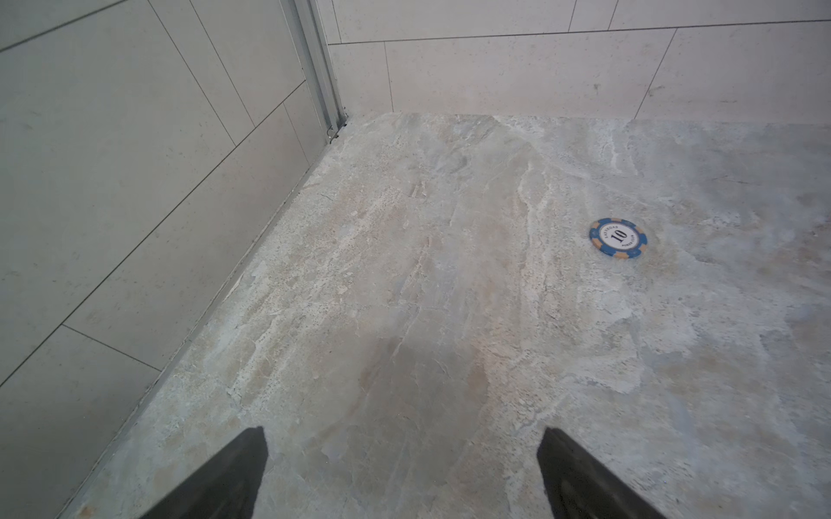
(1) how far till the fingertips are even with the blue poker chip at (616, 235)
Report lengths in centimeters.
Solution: 16.5 centimeters
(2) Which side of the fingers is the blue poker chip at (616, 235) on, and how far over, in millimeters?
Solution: 180 millimeters right
